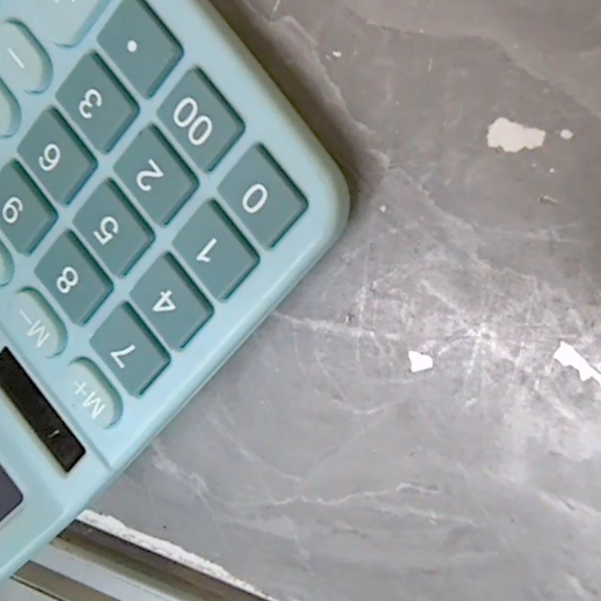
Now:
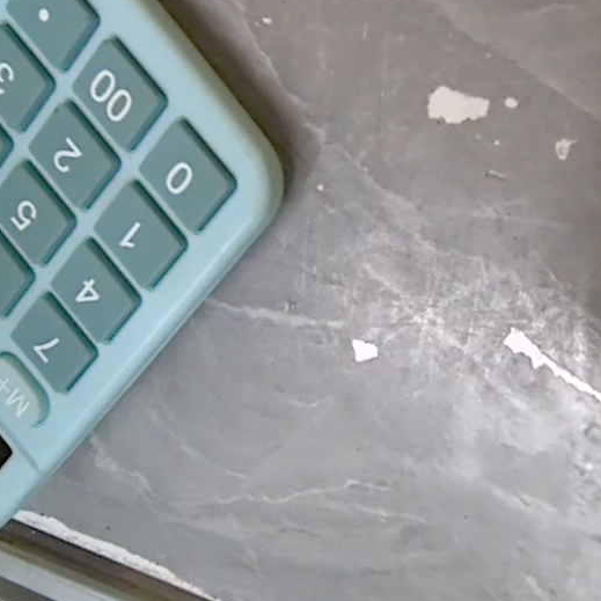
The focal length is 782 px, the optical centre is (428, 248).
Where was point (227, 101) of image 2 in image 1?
[299, 127]
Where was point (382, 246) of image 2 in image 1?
[440, 264]
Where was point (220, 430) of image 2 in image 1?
[278, 434]
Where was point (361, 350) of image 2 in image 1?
[417, 361]
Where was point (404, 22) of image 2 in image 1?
[467, 58]
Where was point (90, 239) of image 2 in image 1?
[168, 253]
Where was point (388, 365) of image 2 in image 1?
[442, 375]
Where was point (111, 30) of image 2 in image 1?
[194, 61]
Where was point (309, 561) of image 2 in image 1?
[361, 560]
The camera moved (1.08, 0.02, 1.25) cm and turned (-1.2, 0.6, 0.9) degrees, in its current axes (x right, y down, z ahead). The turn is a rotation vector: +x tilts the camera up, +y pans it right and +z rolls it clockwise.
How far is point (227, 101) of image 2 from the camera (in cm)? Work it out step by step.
Same point in image 1: (299, 127)
Lens distortion: small, but non-square pixels can throw off triangulation
Depth ≈ 16.3 cm
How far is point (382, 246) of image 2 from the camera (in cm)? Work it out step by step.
Same point in image 1: (440, 264)
Lens distortion: small
With the camera's turn undone = (440, 264) rotated by (1.2, -0.6, -0.9) degrees = (432, 247)
Shift in x = 432 - 382 = 50 px
Pixels from centre = 432 - 428 = 4 px
Depth = (focal length * move right - pixels from centre * move ahead) / shift = (782 * 1.08 - 4 * 1.25) / 50 = (844.56 - 5) / 50 = 839.56 / 50 = 16.8 cm
